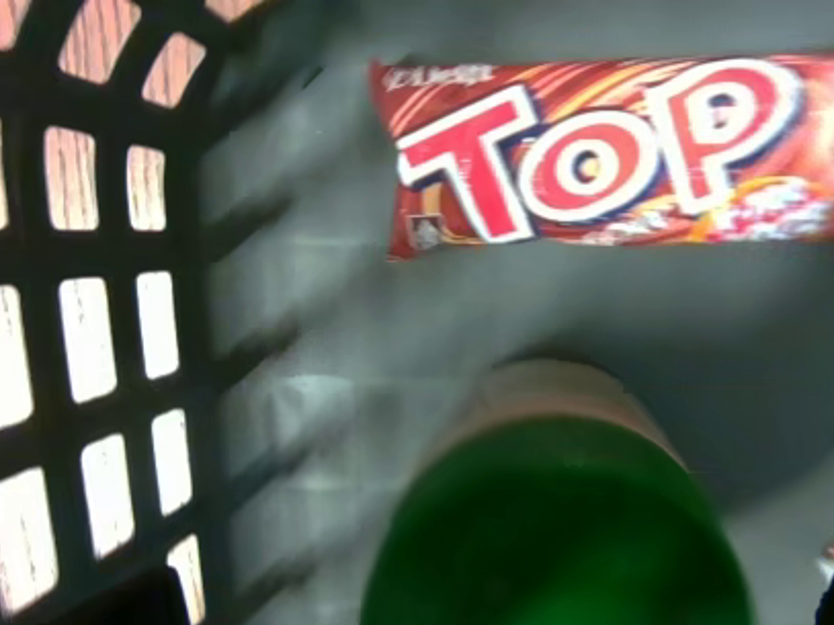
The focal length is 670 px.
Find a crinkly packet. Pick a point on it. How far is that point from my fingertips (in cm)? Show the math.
Where the fingertips would meet: at (489, 605), depth ≈ 9.5 cm
Crinkly packet: at (816, 146), depth ≈ 15.4 cm
Forward = object depth - fingertip depth = 15.4 - 9.5 = 5.9 cm
Right of the fingertips ≈ 7.5 cm
Down from the fingertips ≈ -8.6 cm
Distance = sqrt(forward^2 + right^2 + down^2) = sqrt(5.9^2 + 7.5^2 + (-8.6)^2) = 12.8 cm
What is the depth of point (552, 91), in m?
0.151
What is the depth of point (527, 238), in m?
0.162
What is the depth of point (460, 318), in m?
0.184
